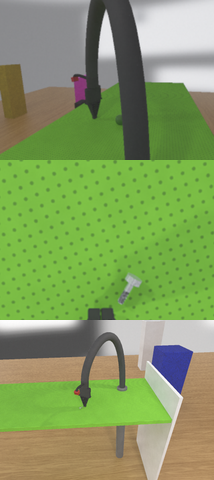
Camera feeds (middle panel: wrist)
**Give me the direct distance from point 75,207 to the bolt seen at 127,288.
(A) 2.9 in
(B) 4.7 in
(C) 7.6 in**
(A)

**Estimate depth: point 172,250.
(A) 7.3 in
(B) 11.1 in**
(A)

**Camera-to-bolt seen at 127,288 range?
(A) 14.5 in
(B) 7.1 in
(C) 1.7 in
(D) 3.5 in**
(B)

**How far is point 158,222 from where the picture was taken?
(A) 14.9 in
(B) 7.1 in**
(B)

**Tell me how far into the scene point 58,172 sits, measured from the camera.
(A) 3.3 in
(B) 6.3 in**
(B)

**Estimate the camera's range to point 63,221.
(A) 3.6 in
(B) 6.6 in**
(B)

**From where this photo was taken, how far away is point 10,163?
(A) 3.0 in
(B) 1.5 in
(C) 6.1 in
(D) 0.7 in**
(C)

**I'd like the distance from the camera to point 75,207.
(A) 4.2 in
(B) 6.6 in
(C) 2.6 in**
(B)

